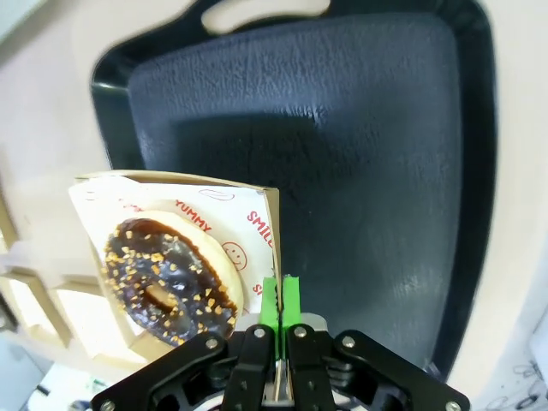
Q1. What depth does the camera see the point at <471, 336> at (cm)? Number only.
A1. 27

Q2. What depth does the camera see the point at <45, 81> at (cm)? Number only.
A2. 22

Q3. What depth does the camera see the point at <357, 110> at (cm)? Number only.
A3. 20

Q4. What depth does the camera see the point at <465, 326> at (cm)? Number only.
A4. 23

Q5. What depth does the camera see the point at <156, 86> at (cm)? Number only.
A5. 21

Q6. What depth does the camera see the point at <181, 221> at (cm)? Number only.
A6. 14

